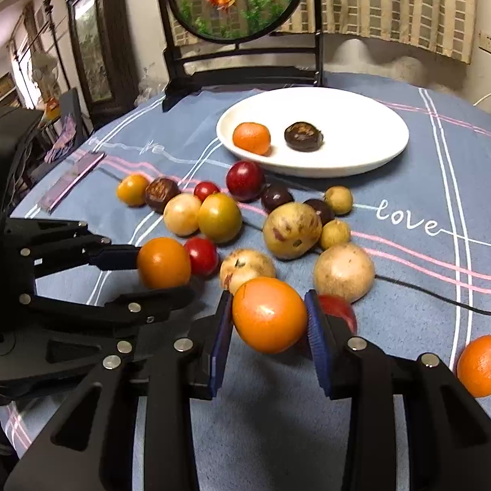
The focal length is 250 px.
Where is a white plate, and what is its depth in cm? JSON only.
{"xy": [365, 134], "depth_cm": 31.1}
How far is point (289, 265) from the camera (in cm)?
19.5
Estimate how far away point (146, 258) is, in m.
0.14
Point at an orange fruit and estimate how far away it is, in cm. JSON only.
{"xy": [268, 310], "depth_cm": 10.1}
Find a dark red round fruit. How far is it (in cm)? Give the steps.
Position in the image: (246, 179)
Opposite edges: (245, 161), (245, 201)
Span in the image = 201 - 161 = 40 px
True span ≈ 4.0 cm
Depth = focal length * true span / span in the image = 250 * 4.0 / 40 = 25.0 cm
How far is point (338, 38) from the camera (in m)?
0.77
